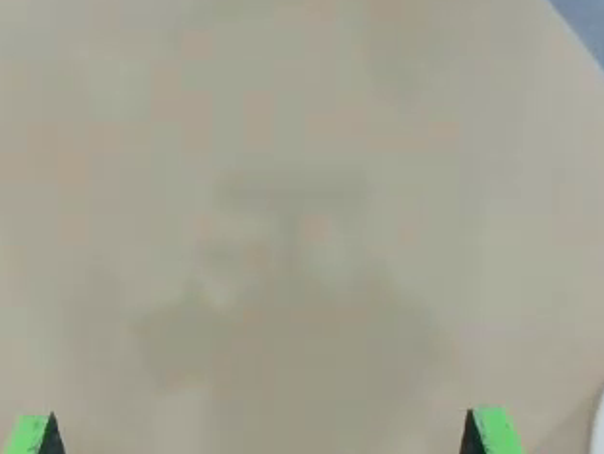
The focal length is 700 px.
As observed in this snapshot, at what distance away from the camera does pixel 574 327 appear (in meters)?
0.424

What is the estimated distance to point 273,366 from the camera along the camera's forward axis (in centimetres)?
41.1

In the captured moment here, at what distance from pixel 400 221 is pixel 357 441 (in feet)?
0.446

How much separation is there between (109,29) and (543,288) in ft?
1.043

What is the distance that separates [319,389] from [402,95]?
0.186m

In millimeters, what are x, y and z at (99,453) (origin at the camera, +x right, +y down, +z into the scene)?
(-123, 138, 401)

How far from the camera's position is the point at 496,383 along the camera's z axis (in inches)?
16.49

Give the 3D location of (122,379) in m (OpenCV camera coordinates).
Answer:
(-0.107, 0.092, 0.405)

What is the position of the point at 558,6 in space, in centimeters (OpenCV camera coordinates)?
(54.6, -46.5, 137.0)

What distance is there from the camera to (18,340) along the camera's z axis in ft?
1.320

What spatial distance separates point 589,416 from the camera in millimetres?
421

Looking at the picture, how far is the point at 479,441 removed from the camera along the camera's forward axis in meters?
0.121

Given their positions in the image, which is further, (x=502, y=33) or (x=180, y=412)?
(x=502, y=33)

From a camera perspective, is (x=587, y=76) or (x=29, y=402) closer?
(x=29, y=402)

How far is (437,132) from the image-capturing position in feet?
1.399

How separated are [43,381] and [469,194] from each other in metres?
0.287

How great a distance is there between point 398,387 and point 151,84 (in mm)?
238

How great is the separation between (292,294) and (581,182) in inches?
7.89

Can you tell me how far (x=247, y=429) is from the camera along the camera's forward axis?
40.8cm

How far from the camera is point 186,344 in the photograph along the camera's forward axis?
0.409m

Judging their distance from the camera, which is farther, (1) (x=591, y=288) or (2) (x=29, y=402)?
(1) (x=591, y=288)
